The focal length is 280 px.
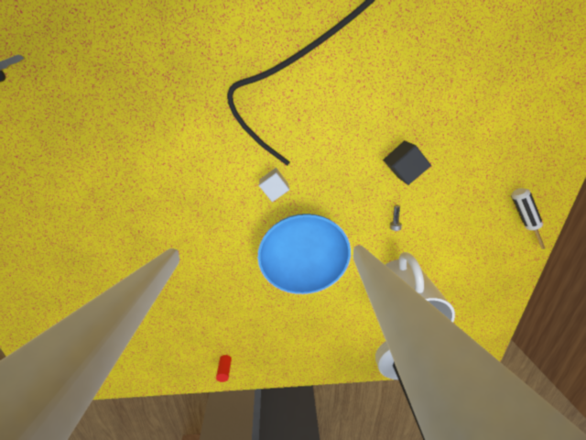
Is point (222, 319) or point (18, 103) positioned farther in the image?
point (222, 319)

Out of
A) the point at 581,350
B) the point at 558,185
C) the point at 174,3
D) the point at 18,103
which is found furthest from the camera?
the point at 581,350

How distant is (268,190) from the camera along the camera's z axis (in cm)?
31.6

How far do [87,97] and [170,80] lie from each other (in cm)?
9.0

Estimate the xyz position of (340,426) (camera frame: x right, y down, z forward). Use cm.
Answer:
(35.6, 155.9, 207.9)

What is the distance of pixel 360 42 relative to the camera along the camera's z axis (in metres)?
0.281

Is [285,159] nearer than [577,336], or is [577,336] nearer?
[285,159]

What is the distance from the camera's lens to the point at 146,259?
0.375 meters

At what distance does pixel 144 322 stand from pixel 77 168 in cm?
24.1

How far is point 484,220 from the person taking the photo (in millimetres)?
381

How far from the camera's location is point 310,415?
4.910 ft

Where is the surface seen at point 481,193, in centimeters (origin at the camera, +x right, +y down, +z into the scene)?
(24.8, -3.4, 36.3)

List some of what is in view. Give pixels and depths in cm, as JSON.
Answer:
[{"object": "bowl", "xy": [304, 254], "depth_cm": 38.2}, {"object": "bolt", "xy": [396, 219], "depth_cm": 36.0}, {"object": "cylinder", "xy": [223, 368], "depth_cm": 43.9}, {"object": "screwdriver", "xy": [528, 212], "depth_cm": 35.7}, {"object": "cube", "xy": [274, 184], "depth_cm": 31.4}]

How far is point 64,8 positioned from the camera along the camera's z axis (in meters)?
0.255

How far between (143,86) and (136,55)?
0.028 m

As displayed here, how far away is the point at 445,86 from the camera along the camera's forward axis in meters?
0.304

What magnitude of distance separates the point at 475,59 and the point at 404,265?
0.823 feet

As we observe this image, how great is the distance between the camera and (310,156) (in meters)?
0.328
